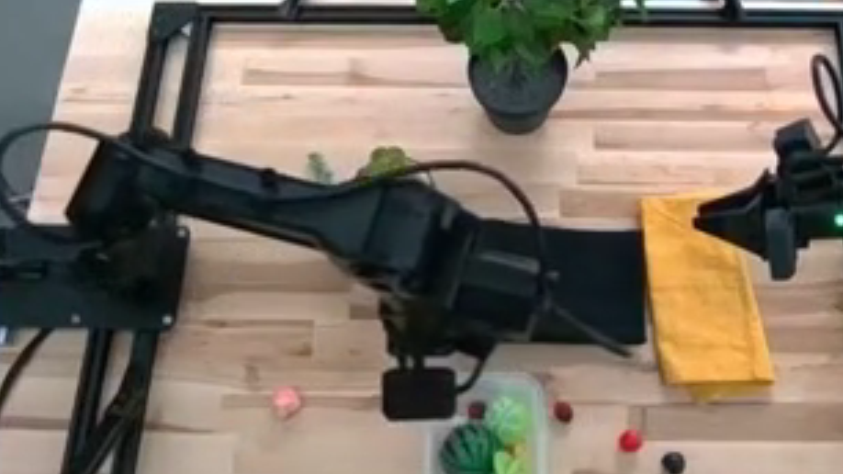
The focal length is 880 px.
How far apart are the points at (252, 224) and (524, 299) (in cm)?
20.4
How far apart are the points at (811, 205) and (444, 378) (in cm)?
36.1
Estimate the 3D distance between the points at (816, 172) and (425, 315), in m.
0.36
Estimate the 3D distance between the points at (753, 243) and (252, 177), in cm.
45.6
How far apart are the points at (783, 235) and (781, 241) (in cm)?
0.6
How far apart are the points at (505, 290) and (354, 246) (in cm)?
12.2
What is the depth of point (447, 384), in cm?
72.5
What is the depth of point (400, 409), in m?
0.71
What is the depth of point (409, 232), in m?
0.59
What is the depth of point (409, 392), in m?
0.72
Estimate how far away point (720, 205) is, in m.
0.86
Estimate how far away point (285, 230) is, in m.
0.62
